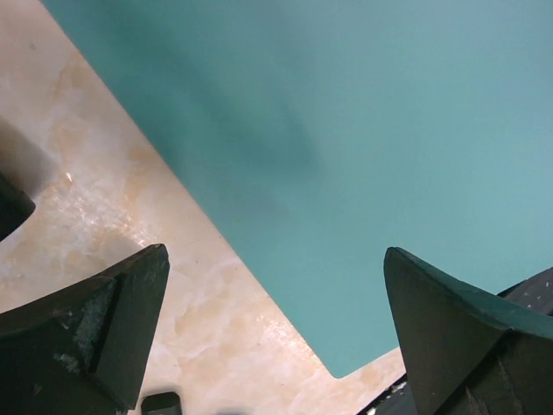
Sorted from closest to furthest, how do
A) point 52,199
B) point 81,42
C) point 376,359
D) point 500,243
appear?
point 81,42
point 52,199
point 500,243
point 376,359

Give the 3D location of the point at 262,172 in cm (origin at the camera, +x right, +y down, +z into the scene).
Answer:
(-0.7, -1.8, 19.2)

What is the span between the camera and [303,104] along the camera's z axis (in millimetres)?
182

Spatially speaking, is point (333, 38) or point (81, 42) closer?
point (81, 42)

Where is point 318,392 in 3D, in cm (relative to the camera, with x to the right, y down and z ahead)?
(3.1, 13.8, 28.0)

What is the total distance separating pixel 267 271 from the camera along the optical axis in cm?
21.9

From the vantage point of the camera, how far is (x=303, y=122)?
0.610 feet

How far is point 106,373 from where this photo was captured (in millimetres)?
97

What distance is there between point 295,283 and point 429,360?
0.418ft

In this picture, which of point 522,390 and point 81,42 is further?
point 81,42

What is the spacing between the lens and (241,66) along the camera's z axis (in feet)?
0.549

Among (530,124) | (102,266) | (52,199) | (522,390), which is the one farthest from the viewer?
(530,124)

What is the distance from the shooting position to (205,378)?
243mm

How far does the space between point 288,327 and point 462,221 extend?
0.130 m

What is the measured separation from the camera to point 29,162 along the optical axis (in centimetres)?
16.1

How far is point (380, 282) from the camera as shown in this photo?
9.72 inches

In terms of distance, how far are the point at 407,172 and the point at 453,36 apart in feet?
0.237

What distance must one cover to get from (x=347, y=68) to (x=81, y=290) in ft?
0.483

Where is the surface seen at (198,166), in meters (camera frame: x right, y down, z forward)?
(-0.038, -0.020, 0.182)

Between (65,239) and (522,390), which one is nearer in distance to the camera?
(522,390)

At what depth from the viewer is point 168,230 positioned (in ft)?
0.631

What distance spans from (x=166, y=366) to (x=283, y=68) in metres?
0.185

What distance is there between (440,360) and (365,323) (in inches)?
6.60
